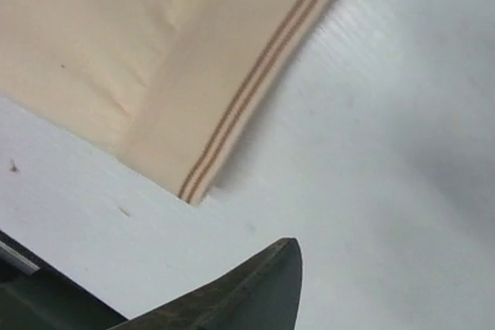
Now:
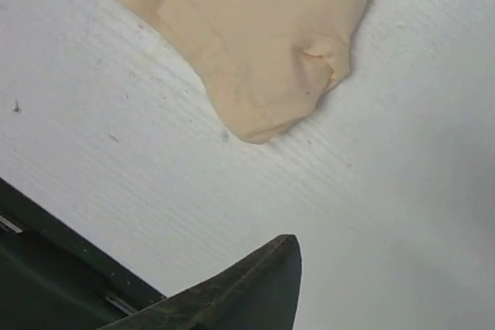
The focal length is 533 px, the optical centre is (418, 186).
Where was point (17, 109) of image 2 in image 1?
[14, 169]
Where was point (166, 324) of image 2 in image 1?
on the gripper
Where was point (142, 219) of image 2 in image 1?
[159, 291]
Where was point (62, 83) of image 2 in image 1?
[62, 149]
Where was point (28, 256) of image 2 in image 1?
[42, 302]
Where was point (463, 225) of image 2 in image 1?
out of view
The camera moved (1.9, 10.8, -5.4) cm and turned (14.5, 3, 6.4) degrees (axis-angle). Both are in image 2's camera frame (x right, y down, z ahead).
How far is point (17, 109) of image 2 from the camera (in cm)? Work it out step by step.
Match in image 1: (14, 169)
Lens distortion: too large to triangulate
Estimated depth ≈ 26.5 cm
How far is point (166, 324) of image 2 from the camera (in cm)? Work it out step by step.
Match in image 1: it moves with the camera, so can't triangulate
Estimated depth ≈ 8.5 cm
